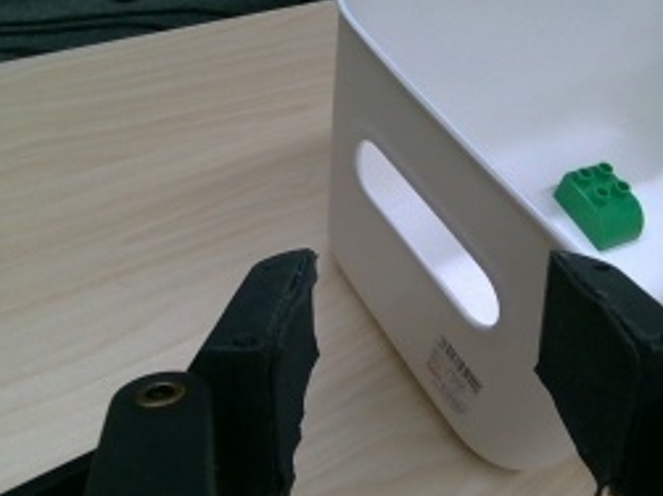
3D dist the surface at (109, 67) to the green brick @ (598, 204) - 32.6 cm
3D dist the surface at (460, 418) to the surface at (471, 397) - 2.3 cm
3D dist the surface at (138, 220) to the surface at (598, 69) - 28.7 cm
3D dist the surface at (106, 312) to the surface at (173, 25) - 148.7 cm
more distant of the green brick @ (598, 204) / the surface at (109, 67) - The surface at (109, 67)
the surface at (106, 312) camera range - 28.9 cm
